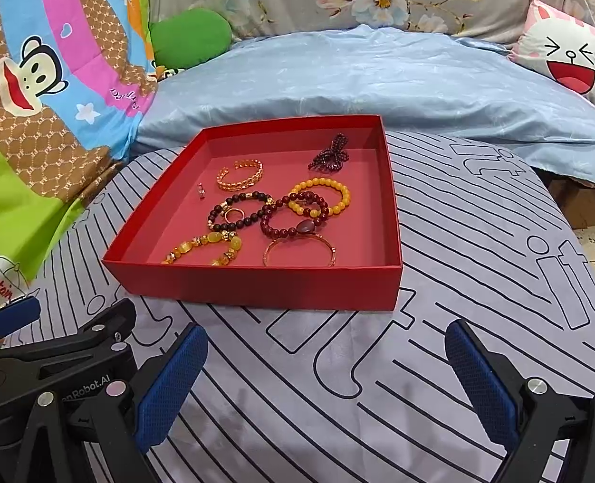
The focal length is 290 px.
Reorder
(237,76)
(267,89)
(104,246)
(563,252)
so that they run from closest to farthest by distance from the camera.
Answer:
(563,252) < (104,246) < (267,89) < (237,76)

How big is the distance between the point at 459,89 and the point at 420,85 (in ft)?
0.259

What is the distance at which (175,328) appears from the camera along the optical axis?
219 millimetres

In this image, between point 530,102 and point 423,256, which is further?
point 530,102

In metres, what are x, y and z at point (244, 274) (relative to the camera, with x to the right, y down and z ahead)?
(-0.035, 0.021, 0.188)

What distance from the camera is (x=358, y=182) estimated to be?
31.2 cm

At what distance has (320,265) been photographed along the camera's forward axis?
24.0cm

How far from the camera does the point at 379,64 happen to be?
0.578 metres

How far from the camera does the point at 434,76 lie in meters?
0.507

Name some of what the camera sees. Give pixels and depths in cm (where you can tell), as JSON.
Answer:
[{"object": "cloth", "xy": [373, 400], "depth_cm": 16.0}, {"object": "tray", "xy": [278, 288], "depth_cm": 19.5}, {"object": "pale blue quilt", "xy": [373, 77], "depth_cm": 50.4}, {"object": "white laughing-rabbit cushion", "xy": [568, 62]}]

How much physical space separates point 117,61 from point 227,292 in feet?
2.533

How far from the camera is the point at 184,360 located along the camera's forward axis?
8.7cm

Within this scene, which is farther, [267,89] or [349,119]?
[267,89]

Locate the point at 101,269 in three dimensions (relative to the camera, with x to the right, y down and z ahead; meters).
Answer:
(-0.229, 0.031, 0.286)

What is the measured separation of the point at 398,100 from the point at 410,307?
369 millimetres

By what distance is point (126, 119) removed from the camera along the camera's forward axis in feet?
1.749

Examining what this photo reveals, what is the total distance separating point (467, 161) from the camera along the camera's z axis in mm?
319

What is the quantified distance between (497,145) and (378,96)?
230 mm
